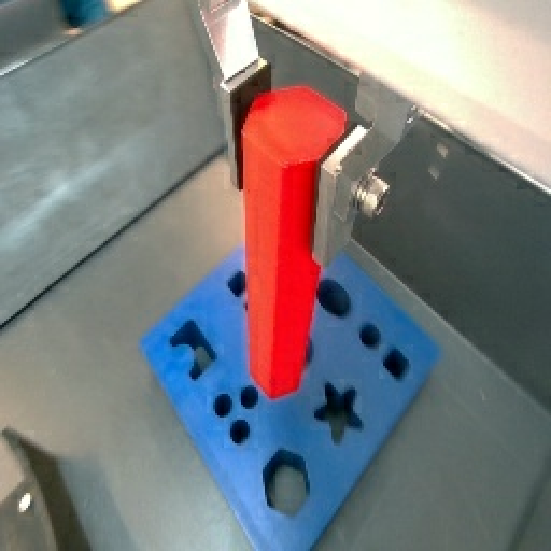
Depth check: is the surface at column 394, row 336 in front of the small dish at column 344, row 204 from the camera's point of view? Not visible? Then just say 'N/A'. N/A
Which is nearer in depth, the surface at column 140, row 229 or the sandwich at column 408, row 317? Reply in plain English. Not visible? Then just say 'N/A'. N/A
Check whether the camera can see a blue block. Yes
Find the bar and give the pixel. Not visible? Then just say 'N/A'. column 276, row 259
